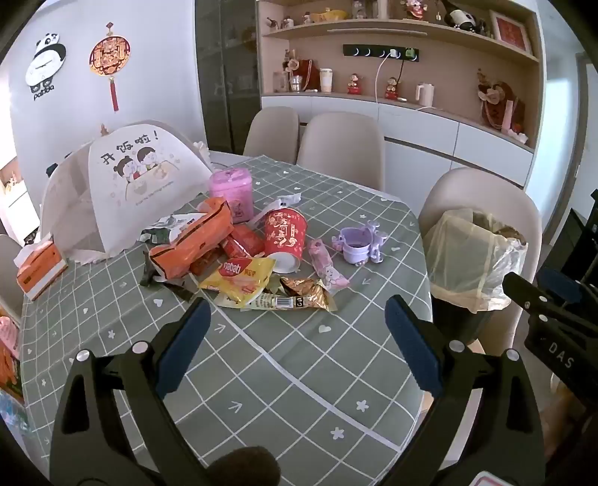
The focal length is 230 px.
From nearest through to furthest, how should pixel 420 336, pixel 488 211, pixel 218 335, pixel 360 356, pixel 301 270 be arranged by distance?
pixel 420 336
pixel 360 356
pixel 218 335
pixel 301 270
pixel 488 211

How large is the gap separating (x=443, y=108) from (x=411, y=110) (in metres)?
0.32

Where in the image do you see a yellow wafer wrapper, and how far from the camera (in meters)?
(239, 279), 0.299 meters

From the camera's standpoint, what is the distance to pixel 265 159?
2.432 feet

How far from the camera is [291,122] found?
3.666 ft

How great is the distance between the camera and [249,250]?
359 millimetres

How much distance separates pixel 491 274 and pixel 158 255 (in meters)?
0.50

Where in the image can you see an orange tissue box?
(39,271)

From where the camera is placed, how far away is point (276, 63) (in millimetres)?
1284

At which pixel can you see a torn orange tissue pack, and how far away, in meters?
(191, 243), 0.292 meters

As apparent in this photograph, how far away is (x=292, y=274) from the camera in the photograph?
1.123ft

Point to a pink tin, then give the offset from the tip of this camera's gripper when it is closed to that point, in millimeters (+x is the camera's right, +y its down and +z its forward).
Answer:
(232, 191), offset (-114, -120, 263)

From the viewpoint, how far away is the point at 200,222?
30.2 cm

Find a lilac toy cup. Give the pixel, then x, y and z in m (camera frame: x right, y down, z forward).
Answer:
(359,243), at (0.101, 0.007, 0.359)

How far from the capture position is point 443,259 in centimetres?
34.9

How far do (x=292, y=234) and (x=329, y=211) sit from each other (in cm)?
16.8

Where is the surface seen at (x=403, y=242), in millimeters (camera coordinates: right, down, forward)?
(195, 7, 388)

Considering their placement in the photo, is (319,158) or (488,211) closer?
(488,211)

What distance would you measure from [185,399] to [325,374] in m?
0.16

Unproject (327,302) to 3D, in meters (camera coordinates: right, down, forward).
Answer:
(0.041, 0.082, 0.288)

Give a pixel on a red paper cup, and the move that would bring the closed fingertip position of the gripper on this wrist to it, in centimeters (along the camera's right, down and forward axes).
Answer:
(285, 236), offset (-1.6, -3.9, 19.5)

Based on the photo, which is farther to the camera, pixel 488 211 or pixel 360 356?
pixel 488 211

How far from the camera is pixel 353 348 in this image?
243 mm
